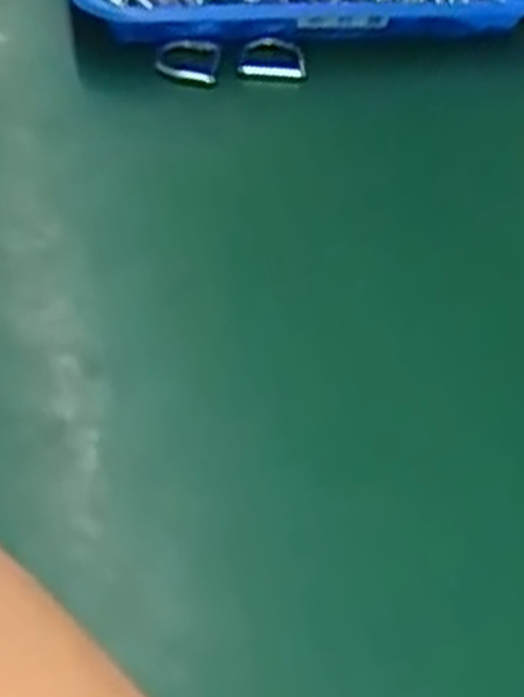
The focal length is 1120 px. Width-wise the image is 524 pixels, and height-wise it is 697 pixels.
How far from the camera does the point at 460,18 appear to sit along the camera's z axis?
1.835 feet

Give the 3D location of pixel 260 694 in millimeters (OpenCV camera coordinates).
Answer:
(0, 108, 357)

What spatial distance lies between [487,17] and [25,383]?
31.2cm

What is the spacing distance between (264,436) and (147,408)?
0.136ft

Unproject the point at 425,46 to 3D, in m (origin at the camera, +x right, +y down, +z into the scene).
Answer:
(0.081, -0.151, 0.553)

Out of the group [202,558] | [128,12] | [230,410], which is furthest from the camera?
[128,12]

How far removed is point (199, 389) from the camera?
0.397 meters

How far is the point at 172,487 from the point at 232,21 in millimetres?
264

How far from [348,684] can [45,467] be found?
0.123 m

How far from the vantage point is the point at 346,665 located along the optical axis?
0.374 metres

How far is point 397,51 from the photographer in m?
0.551

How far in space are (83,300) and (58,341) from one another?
0.022m

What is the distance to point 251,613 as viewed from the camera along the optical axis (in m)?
0.356

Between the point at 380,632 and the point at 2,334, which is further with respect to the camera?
the point at 2,334

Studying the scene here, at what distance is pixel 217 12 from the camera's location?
1.739 ft

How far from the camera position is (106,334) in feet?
1.352

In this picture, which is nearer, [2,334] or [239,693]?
[239,693]

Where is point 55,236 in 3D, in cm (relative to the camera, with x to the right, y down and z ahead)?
(-8.2, -4.5, 44.9)

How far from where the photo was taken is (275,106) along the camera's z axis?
528mm

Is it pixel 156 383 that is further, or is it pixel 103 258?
pixel 103 258

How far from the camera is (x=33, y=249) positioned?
444 mm

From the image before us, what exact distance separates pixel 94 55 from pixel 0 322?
175 mm

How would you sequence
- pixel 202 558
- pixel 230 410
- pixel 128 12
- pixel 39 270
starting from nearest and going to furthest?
pixel 202 558, pixel 230 410, pixel 39 270, pixel 128 12
